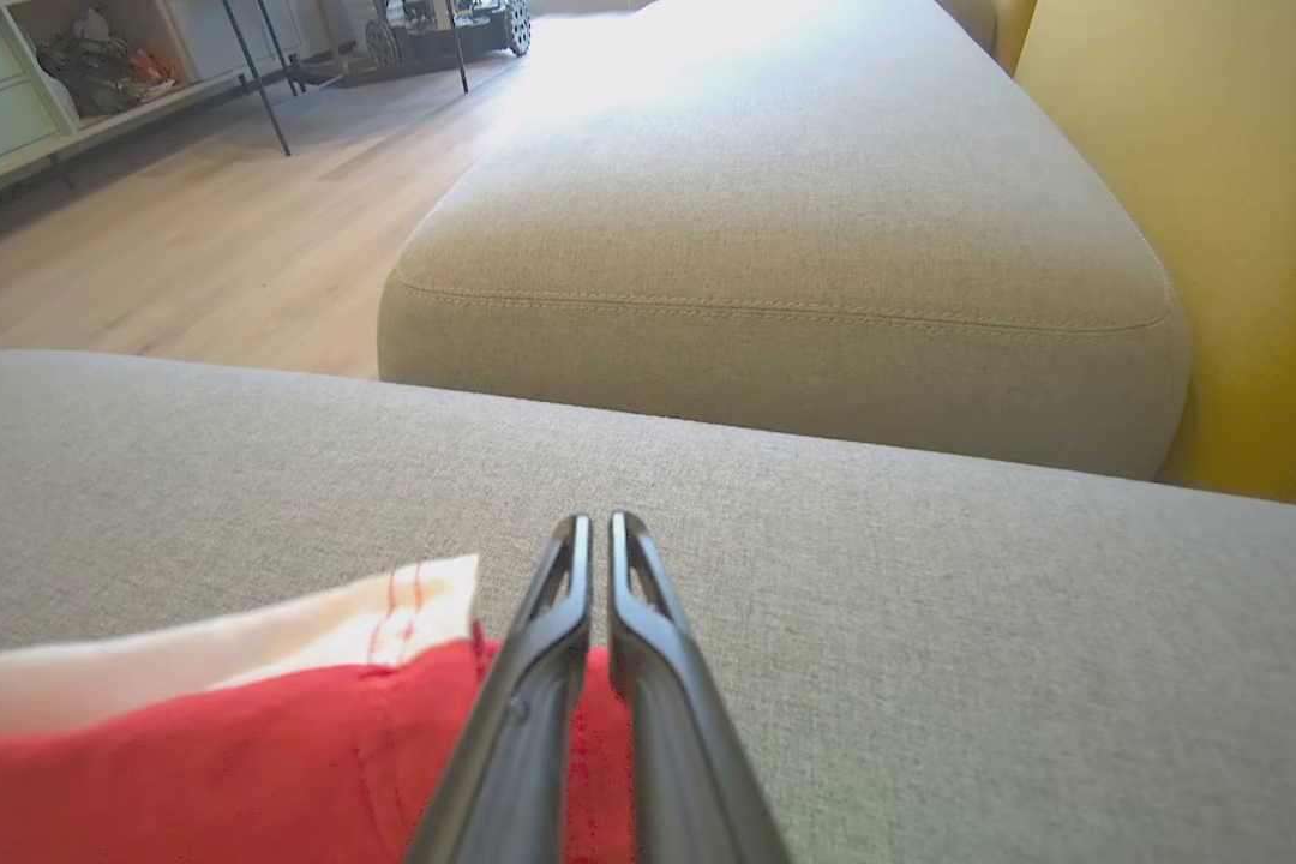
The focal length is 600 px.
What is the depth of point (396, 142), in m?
1.869
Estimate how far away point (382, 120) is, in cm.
205.9
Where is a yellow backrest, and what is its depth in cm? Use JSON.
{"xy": [1193, 88], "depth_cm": 41.1}
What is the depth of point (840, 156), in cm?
52.2
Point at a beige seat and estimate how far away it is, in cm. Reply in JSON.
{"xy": [804, 244], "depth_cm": 42.6}
